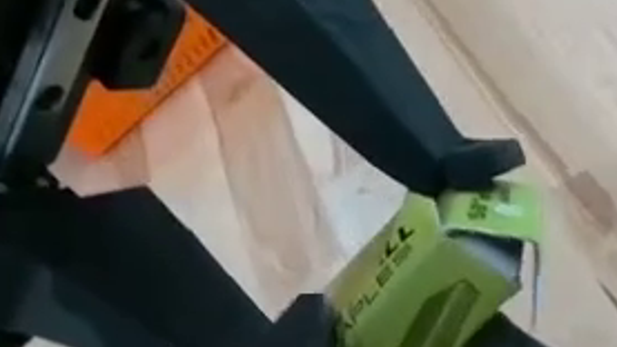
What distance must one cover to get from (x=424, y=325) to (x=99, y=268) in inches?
2.61

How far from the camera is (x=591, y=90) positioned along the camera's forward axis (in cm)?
32.6

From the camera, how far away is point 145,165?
42.8 centimetres

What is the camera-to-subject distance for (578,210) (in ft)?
0.959

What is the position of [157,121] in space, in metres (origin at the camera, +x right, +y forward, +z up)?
(-0.093, 0.451, 0.032)

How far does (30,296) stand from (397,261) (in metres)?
0.073

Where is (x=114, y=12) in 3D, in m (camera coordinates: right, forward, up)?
(-0.039, 0.147, 0.032)

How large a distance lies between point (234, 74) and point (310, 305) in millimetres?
359

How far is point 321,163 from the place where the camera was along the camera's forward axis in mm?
369

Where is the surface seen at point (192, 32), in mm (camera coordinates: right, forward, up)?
(-70, 446, 85)

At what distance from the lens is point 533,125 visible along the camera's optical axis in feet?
1.075

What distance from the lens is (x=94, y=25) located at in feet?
0.471

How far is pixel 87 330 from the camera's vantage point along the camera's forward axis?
12.7 centimetres

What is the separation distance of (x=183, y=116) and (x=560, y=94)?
0.220 metres

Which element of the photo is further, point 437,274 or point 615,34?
point 615,34

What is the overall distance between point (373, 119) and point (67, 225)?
0.071 meters

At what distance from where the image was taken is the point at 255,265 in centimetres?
34.7

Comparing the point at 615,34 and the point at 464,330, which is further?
the point at 615,34

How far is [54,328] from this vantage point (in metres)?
0.130

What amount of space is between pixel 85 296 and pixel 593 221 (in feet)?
0.727

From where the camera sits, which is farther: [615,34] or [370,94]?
[615,34]
